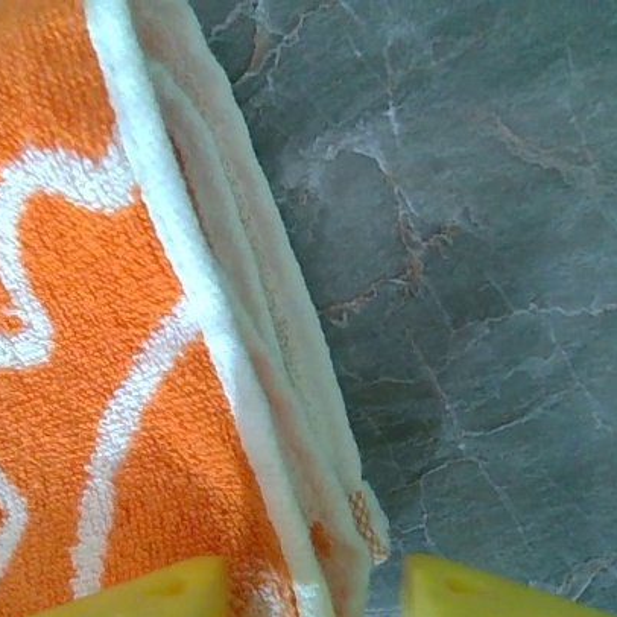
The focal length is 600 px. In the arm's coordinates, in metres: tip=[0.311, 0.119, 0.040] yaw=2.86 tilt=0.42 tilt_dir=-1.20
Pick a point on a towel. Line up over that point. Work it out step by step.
Towel: at (79, 386)
Spot straight below the gripper: (315, 583)
Offset right in the image ≈ -0.044 m
Offset up in the image ≈ 0.029 m
Image right, in the arm's axes = (cos(yaw), sin(yaw)) = (cos(2.86), sin(2.86)) = (-0.961, 0.278)
Image up, in the arm's axes = (-sin(yaw), cos(yaw)) = (-0.278, -0.961)
Move = offset right × image right + offset up × image up = -0.044 × (-0.961, 0.278) + 0.029 × (-0.278, -0.961) = (0.034, -0.040) m
Target = tip + move = (0.311, 0.119) + (0.034, -0.040) = (0.345, 0.079) m
Distance to move = √(0.034² + (-0.040)²) = 0.052 m
Already lined up (within 0.02 m)? 0.052 ≥ 0.02, so no
